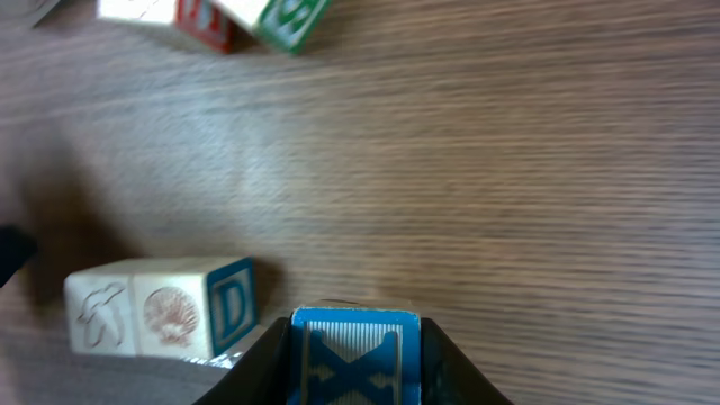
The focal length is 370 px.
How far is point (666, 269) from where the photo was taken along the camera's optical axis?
112 mm

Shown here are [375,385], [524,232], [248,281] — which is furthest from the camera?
[248,281]

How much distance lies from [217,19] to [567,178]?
13.3cm

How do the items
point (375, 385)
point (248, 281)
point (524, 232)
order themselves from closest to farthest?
1. point (375, 385)
2. point (524, 232)
3. point (248, 281)

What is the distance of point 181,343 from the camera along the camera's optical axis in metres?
0.122

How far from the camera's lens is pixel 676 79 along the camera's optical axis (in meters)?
0.108

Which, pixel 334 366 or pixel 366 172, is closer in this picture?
pixel 334 366

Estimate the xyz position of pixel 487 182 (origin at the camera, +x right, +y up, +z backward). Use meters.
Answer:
(0.044, 0.006, -0.123)

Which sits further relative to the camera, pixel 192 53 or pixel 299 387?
pixel 192 53

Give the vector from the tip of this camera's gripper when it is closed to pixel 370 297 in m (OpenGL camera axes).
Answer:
(0.005, -0.001, -0.042)

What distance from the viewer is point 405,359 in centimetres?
8.3

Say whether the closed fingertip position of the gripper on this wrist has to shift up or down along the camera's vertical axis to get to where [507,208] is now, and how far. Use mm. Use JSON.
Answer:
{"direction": "up", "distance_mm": 32}

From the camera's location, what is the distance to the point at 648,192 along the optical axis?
11.2 centimetres

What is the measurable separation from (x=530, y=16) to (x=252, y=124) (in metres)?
0.104

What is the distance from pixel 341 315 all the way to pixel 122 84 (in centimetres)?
14.4

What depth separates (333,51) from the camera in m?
0.133

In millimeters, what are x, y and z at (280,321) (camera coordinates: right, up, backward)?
(-18, -29, -88)

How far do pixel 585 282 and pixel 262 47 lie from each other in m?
0.142

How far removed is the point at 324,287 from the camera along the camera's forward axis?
14.1cm

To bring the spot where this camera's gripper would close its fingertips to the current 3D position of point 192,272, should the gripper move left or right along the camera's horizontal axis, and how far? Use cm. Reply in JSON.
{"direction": "left", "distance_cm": 5.4}

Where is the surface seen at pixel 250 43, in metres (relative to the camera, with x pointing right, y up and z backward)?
(-0.041, 0.061, -0.141)

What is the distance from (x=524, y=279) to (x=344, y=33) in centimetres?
10.7

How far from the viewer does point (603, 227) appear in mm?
116

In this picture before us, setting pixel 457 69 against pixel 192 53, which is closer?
pixel 457 69

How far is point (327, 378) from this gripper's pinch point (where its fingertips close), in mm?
14

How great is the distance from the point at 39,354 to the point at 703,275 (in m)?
0.280

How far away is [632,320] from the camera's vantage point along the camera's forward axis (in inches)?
4.54
